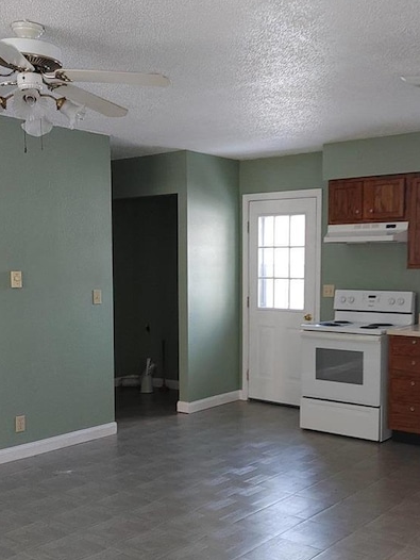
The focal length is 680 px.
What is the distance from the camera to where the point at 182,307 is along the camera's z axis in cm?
645

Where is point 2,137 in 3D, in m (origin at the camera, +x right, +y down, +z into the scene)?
(-1.41, -0.96, 4.90)

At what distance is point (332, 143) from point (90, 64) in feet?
9.02

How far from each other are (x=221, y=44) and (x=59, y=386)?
9.85ft

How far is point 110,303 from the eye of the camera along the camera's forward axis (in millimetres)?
5723

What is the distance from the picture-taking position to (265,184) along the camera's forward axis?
6.77 m

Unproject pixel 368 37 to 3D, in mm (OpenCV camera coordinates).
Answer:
(726, -1100, 3171)

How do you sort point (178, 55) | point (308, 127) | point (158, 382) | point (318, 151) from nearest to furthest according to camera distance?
point (178, 55) < point (308, 127) < point (318, 151) < point (158, 382)

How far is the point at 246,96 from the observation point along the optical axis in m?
4.27

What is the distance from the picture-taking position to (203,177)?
6.53 m

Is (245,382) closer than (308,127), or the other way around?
(308,127)

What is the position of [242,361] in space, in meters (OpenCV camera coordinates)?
(0.34, 0.84, 6.97)

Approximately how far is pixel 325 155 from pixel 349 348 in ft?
5.59

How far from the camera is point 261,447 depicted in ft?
16.9

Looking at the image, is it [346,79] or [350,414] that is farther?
[350,414]

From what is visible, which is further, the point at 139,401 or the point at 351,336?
the point at 139,401

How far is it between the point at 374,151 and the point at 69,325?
9.23 ft

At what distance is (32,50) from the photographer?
298 centimetres

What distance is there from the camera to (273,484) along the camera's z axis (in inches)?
168

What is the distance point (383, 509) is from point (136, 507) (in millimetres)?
1440

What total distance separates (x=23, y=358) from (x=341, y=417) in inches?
98.6

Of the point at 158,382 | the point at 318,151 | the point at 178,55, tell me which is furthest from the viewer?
the point at 158,382

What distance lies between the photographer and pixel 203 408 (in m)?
6.54
